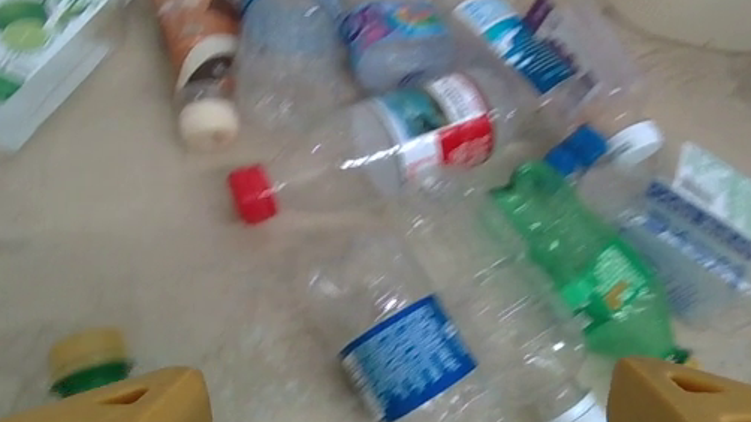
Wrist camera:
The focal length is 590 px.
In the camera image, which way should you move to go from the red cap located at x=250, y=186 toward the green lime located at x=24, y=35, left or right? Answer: left
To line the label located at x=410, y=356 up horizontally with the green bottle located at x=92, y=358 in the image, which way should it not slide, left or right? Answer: right
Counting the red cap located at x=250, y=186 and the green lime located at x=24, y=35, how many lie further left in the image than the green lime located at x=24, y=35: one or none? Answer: none
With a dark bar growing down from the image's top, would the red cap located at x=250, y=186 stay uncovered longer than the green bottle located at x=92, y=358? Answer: no
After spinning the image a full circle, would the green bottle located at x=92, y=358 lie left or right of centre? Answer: left
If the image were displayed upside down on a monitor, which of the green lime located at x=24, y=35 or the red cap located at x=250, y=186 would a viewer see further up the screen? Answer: the red cap
